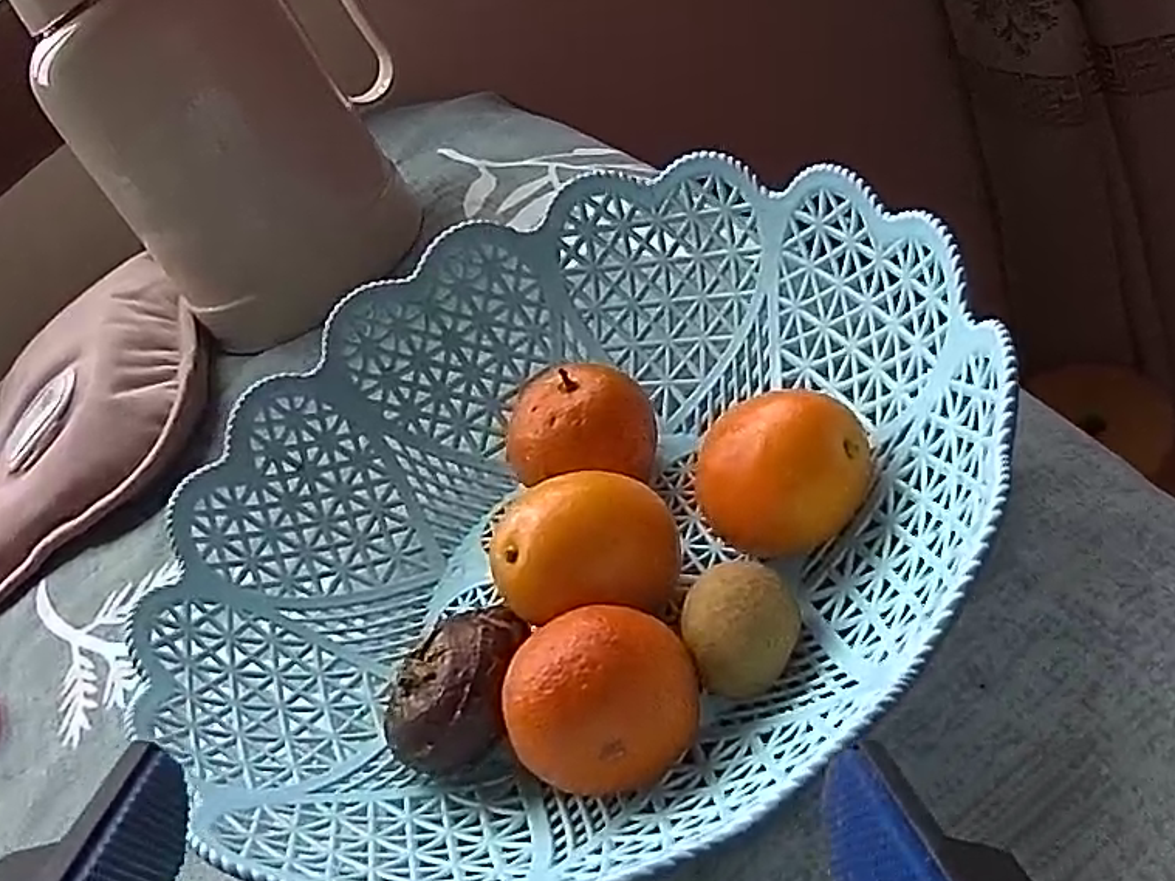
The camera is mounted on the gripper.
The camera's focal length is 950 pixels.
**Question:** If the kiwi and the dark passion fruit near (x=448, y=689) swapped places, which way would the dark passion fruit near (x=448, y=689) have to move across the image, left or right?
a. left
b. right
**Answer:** b. right

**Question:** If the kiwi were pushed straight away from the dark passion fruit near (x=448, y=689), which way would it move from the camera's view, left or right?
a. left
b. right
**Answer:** b. right

